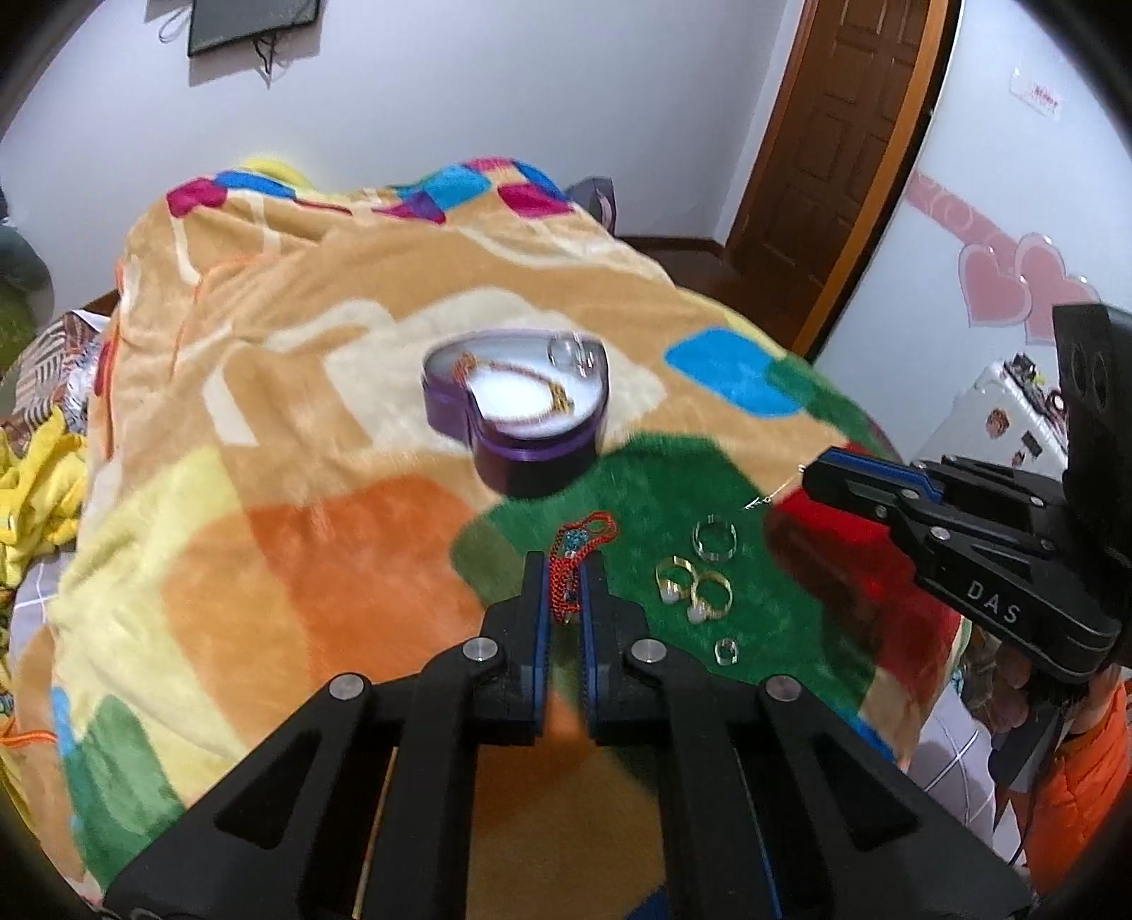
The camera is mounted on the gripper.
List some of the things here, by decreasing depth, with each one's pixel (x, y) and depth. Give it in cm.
gold bracelet: [466, 363]; 23.4 cm
purple heart-shaped box: [528, 458]; 18.2 cm
gold ring: [671, 591]; 16.9 cm
gold ring: [699, 611]; 16.1 cm
silver ring: [726, 650]; 15.2 cm
colorful blanket: [274, 509]; 14.6 cm

